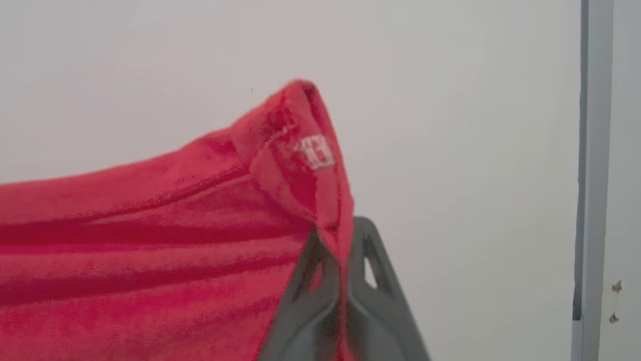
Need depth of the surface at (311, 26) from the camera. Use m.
0.371 m
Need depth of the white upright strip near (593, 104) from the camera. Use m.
0.394 m
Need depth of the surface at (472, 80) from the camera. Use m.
0.383 m
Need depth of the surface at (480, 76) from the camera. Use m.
0.383 m
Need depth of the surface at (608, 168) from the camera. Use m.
0.405 m
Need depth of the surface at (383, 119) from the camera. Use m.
0.383 m
